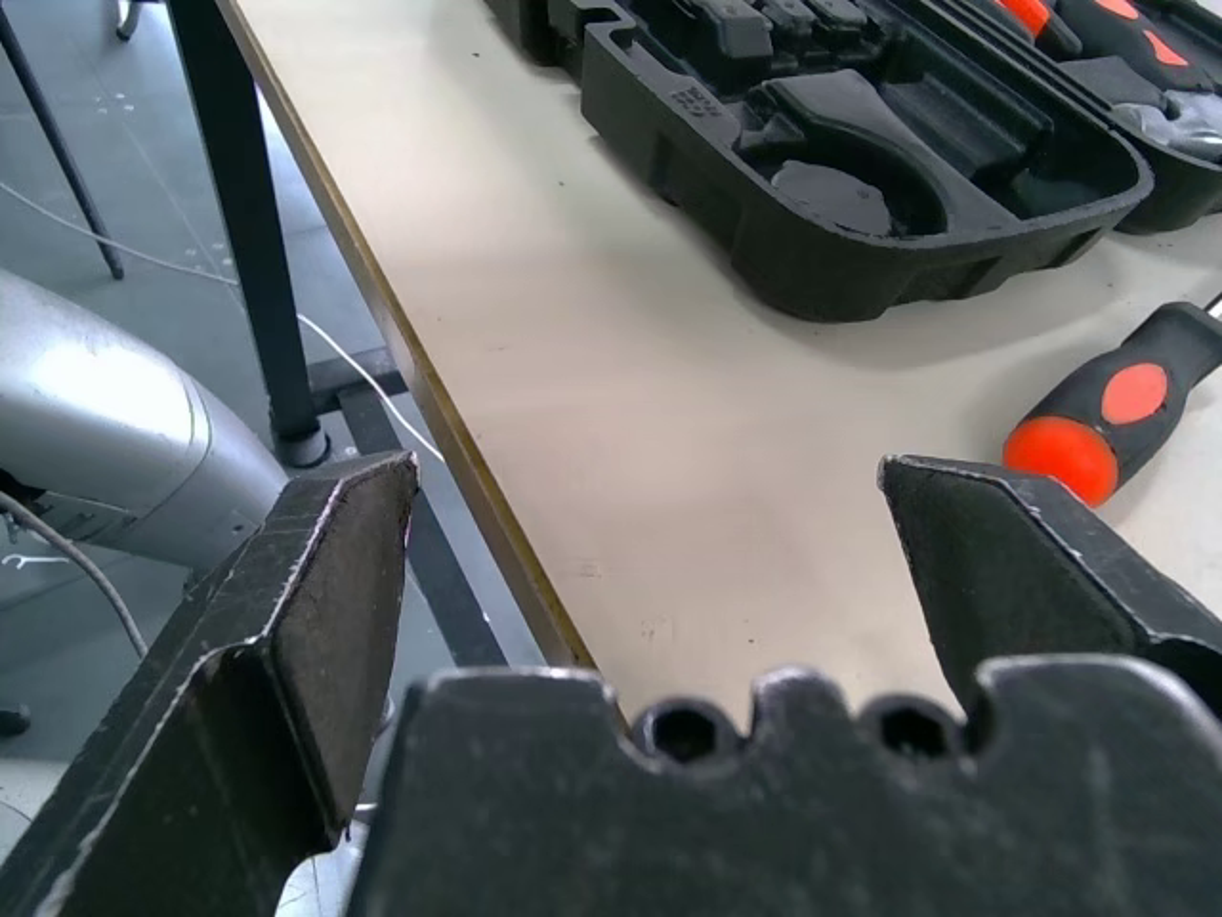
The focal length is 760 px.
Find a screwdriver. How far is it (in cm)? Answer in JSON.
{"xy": [1100, 425], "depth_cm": 15.9}
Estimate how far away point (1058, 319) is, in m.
0.205
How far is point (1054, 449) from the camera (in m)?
0.157
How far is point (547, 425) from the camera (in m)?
0.155
